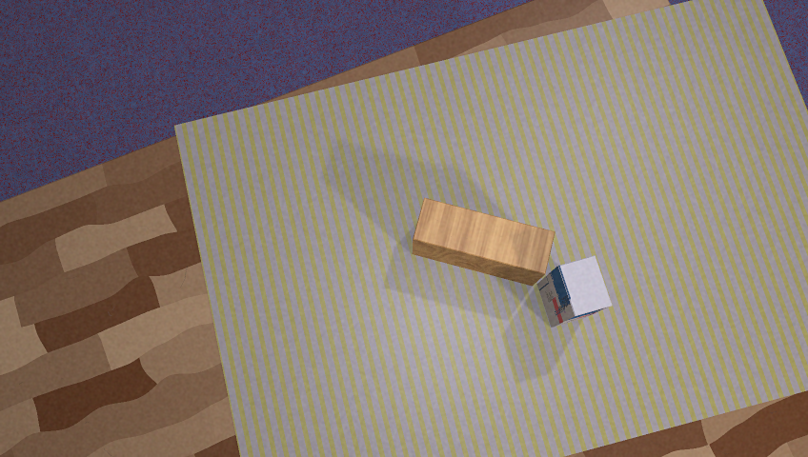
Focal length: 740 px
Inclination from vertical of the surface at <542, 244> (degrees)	90
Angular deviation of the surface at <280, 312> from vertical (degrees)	90
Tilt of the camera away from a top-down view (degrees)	13
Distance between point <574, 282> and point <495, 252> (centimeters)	8
